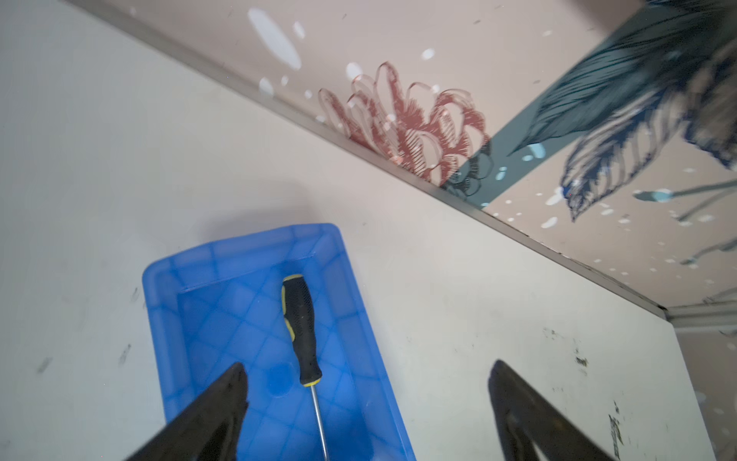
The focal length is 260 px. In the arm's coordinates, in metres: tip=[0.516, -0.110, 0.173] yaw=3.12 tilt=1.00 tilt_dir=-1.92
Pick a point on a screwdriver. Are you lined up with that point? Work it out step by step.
Screwdriver: pixel (301, 331)
Spot straight below the gripper: (287, 365)
Error right in the picture ≈ 0.003 m
Error up in the picture ≈ 0.024 m
Picture right, in the arm's axes = (cos(yaw), sin(yaw)) = (cos(3.12), sin(3.12)) = (-1.000, 0.022)
Picture up, in the arm's axes = (-sin(yaw), cos(yaw)) = (-0.022, -1.000)
Move = error right · picture right + error up · picture up = 0.003 · (-1.000, 0.022) + 0.024 · (-0.022, -1.000) = (-0.004, -0.024) m
Target = tip + move = (0.516, -0.110) + (-0.004, -0.024) = (0.512, -0.134) m
Distance to move = √((-0.004)² + (-0.024)²) = 0.024 m
Lined up (within 0.02 m)? 0.024 ≥ 0.02, so no
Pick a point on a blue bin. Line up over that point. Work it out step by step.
Blue bin: pixel (159, 319)
Spot straight below the gripper: (287, 365)
Error right in the picture ≈ -0.088 m
Error up in the picture ≈ 0.024 m
Picture right, in the arm's axes = (cos(yaw), sin(yaw)) = (cos(3.12), sin(3.12)) = (-1.000, 0.022)
Picture up, in the arm's axes = (-sin(yaw), cos(yaw)) = (-0.022, -1.000)
Move = error right · picture right + error up · picture up = -0.088 · (-1.000, 0.022) + 0.024 · (-0.022, -1.000) = (0.087, -0.026) m
Target = tip + move = (0.516, -0.110) + (0.087, -0.026) = (0.603, -0.136) m
Distance to move = √(0.087² + (-0.026)²) = 0.091 m
Lined up before moving (within 0.02 m)? 0.091 ≥ 0.02, so no
